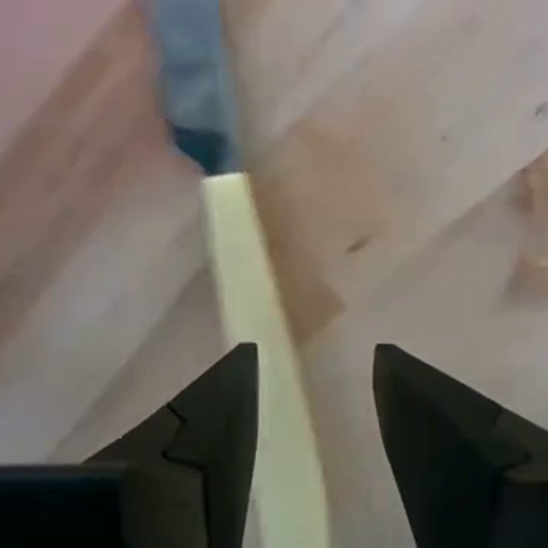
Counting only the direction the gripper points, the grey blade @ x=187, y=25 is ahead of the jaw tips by 2.9cm.
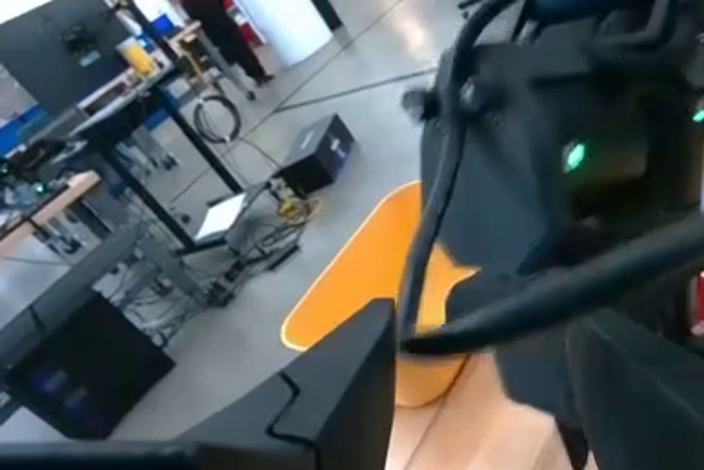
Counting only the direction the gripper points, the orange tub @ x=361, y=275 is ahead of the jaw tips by 40.3cm.
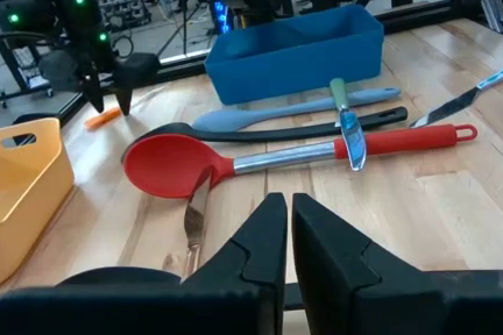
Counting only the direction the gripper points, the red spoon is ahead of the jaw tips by 25.6cm.
